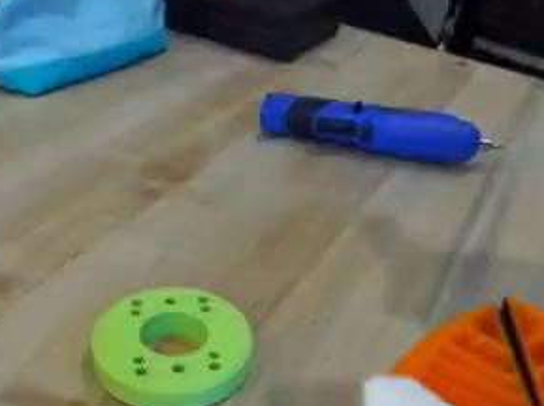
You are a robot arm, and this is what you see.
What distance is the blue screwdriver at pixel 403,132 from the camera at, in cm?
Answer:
about 61.6 centimetres
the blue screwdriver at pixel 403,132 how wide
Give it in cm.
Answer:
about 4.2 centimetres
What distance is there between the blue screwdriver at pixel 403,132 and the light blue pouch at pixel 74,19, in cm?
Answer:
about 34.1 centimetres
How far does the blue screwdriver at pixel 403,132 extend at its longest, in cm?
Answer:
about 23.6 centimetres
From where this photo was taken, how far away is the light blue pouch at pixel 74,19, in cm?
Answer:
about 66.6 centimetres
